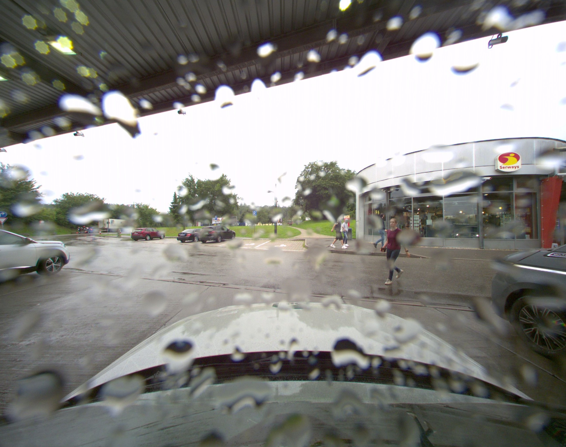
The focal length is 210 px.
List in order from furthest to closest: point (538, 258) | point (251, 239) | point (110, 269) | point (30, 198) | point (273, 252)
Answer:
1. point (30, 198)
2. point (251, 239)
3. point (273, 252)
4. point (110, 269)
5. point (538, 258)

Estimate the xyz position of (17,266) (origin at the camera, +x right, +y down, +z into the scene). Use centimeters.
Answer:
(-738, 119, 579)

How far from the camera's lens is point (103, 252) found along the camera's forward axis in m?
13.2

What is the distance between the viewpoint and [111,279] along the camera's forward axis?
19.6ft

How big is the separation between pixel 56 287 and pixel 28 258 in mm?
1861

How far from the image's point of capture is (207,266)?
8.06 metres

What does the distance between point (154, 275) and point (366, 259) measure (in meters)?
7.79

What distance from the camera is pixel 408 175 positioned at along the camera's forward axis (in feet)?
40.9

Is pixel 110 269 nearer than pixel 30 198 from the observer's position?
Yes

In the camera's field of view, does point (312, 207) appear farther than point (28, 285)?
Yes

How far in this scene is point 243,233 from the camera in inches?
1174

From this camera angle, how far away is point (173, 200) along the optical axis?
156 feet

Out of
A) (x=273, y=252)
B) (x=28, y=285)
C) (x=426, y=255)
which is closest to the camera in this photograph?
(x=28, y=285)

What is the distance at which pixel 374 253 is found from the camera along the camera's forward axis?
997 cm

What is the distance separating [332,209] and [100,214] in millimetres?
64491

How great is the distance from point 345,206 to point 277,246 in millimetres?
27701

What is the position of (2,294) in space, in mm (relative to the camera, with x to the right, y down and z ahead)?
(-6684, 1664, 4973)

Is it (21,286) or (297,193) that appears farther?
(297,193)

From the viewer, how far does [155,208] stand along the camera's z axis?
79264 millimetres

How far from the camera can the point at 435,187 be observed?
531 inches

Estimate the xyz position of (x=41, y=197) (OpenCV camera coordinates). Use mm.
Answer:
(-51293, -5166, 44209)

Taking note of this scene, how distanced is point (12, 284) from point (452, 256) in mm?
14902

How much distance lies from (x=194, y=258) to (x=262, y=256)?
3214mm
